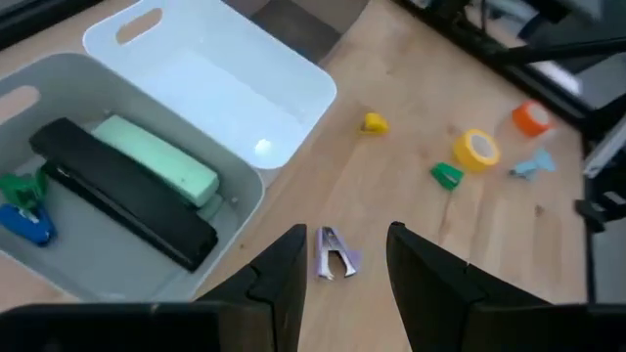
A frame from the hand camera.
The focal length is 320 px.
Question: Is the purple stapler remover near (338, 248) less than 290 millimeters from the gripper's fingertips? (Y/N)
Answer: Y

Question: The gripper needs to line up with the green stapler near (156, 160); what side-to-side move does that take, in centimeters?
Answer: left: 13.8 centimeters

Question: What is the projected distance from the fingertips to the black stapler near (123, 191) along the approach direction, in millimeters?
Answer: 118 millimeters

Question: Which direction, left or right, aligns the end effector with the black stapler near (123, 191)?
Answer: left

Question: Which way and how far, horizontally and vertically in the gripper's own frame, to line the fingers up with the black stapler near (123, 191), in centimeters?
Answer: left: 15.2 centimeters, down: 3.2 centimeters

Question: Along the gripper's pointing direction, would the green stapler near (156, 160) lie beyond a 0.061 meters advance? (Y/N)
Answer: Y

